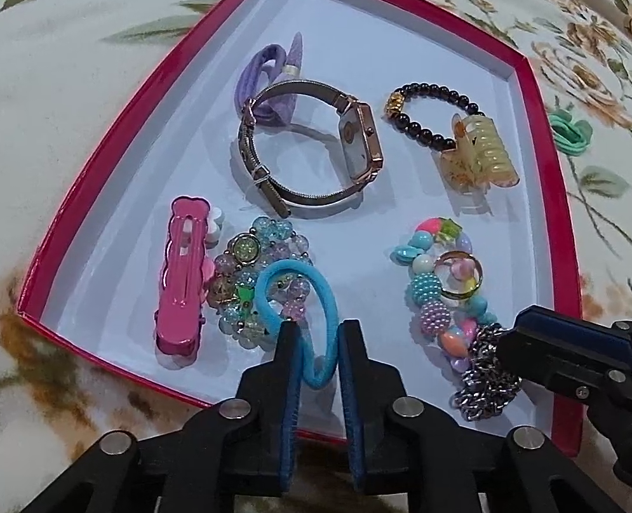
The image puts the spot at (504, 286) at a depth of 18 cm.
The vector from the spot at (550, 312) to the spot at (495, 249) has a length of 6 cm.
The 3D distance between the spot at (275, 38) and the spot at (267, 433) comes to 22 cm.
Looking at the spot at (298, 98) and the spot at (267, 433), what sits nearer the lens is the spot at (267, 433).
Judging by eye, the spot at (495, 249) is 19 cm from the camera.
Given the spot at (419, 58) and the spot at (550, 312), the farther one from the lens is the spot at (419, 58).
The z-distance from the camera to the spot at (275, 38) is 21 cm.
